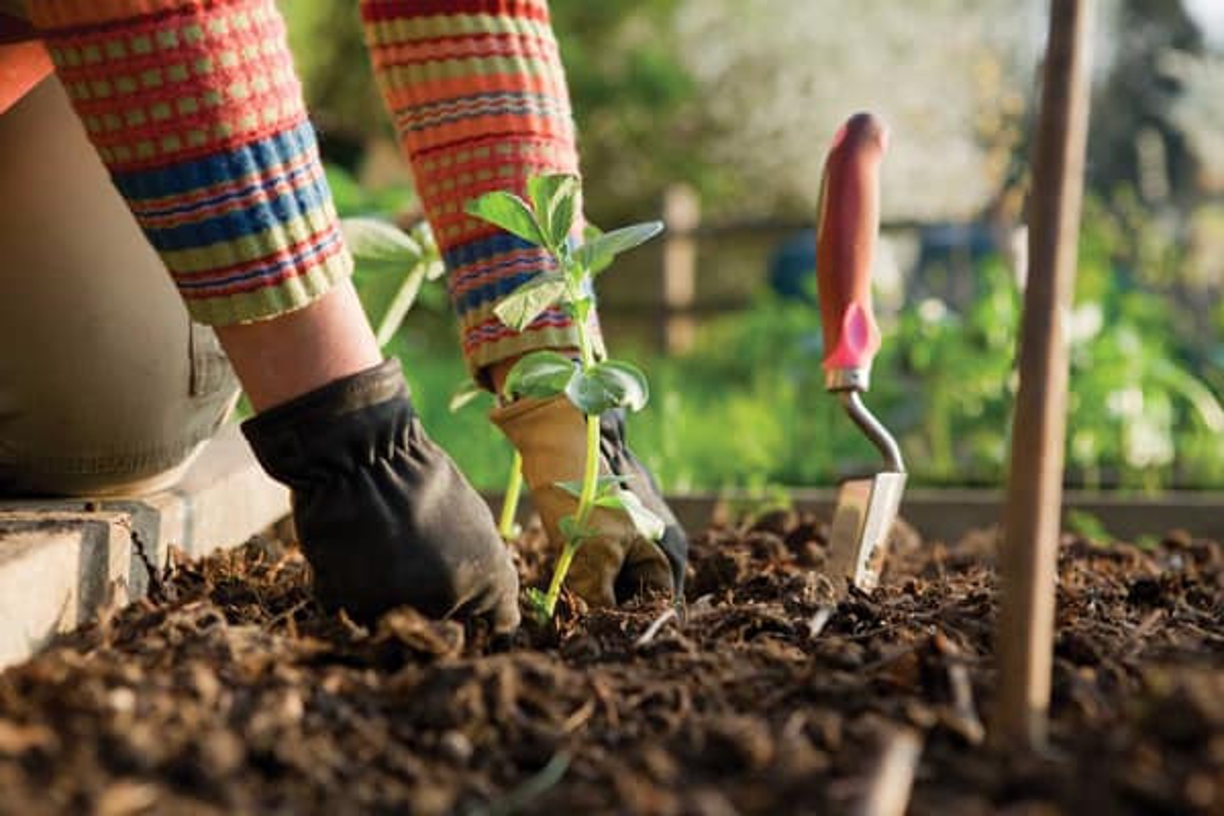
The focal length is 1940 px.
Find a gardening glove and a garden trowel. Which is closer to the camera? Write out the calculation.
Gardening glove: at (384, 504), depth ≈ 86.6 cm
Garden trowel: at (853, 343), depth ≈ 100.9 cm
Depths: 86.6 < 100.9
Closer: gardening glove
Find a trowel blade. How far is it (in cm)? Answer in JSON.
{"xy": [863, 529], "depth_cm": 103.1}
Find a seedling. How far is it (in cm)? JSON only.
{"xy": [564, 370], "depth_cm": 89.5}
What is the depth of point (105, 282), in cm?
102.6
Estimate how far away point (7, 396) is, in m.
1.027
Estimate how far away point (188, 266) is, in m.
0.850
